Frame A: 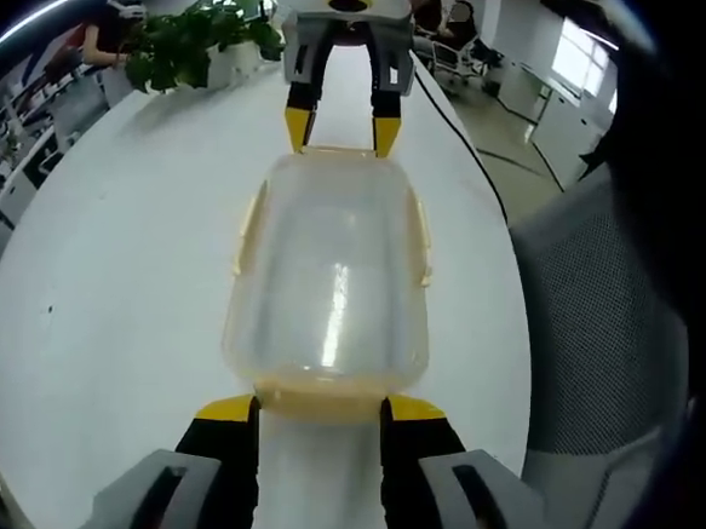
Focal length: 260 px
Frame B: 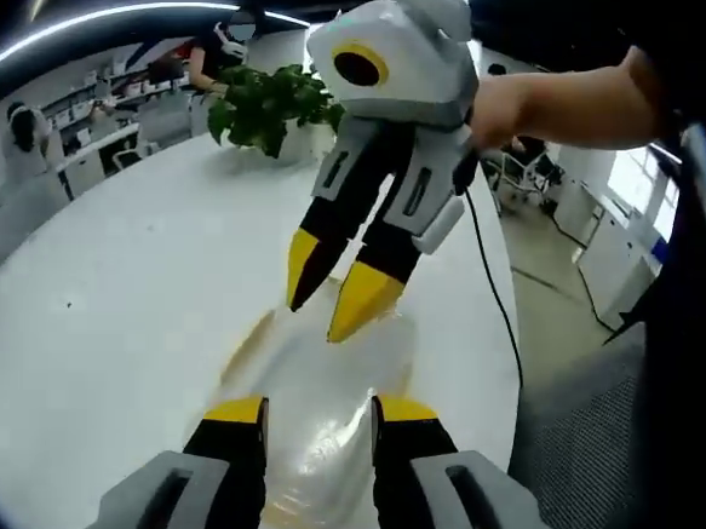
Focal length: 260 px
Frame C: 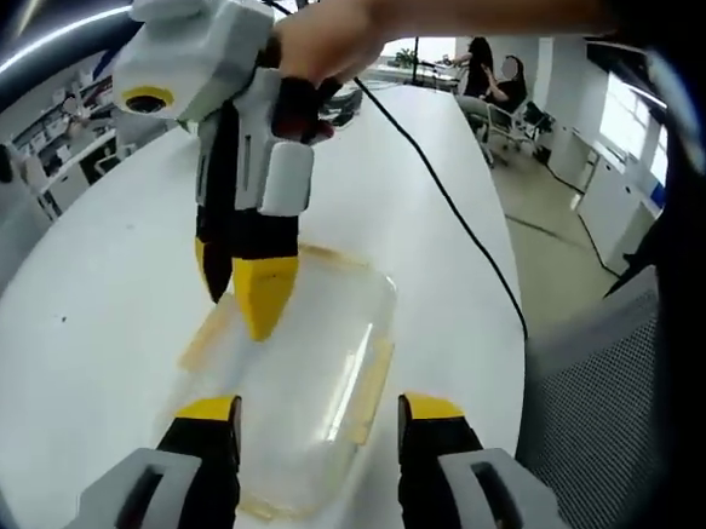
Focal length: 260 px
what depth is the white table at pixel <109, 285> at approximately 23.9 cm
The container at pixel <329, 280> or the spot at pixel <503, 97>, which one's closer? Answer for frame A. the container at pixel <329, 280>
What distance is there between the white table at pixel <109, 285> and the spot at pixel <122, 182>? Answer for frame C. approximately 46.5 cm
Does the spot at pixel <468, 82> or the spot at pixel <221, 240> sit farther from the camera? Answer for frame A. the spot at pixel <468, 82>
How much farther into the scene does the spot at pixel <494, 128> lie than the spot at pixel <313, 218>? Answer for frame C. approximately 186.5 cm
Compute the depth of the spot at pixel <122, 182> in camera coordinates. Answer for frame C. approximately 47.5 cm
